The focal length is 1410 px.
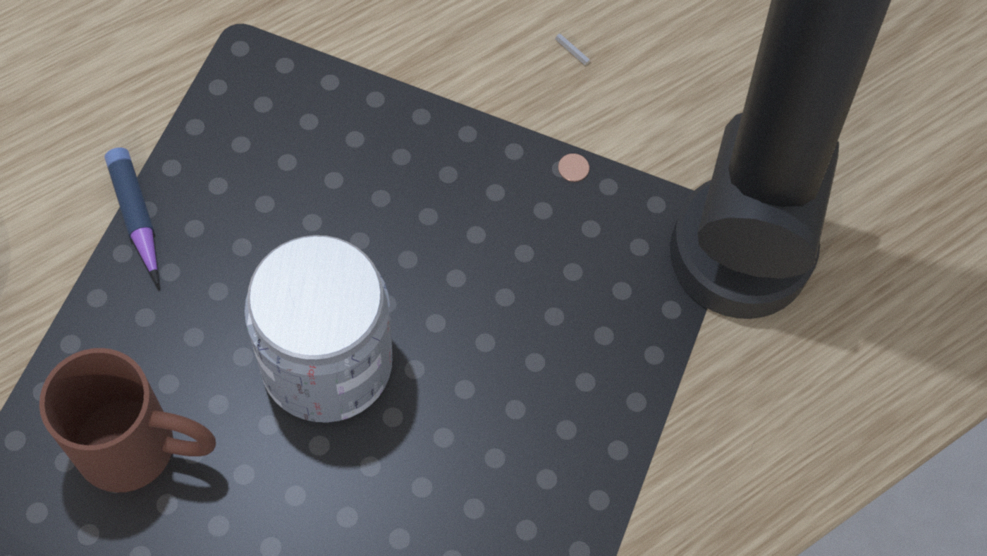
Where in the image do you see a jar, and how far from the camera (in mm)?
[320, 328], 846 mm

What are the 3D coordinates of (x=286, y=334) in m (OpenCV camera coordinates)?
(-0.124, 0.034, 0.843)

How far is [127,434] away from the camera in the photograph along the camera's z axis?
0.838 meters

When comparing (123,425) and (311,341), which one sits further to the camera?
(123,425)

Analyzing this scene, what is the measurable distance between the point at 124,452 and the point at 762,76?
0.438 meters

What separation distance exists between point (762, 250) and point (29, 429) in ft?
1.623

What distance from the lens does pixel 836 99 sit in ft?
2.520

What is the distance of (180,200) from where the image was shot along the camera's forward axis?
1.005 metres

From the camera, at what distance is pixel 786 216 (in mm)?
873

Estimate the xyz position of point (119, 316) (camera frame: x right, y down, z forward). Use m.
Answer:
(-0.257, 0.026, 0.967)

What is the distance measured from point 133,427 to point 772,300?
42.9 centimetres

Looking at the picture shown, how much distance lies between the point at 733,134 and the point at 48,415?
46.6cm

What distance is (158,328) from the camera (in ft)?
3.164

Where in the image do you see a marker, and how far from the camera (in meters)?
(132,205), 0.982 meters

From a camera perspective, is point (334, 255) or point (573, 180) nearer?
point (334, 255)

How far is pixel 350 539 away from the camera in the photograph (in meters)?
0.911

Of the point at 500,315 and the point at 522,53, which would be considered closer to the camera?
the point at 500,315

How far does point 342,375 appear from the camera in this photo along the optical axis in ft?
2.833

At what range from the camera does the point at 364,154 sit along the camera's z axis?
102.7 centimetres
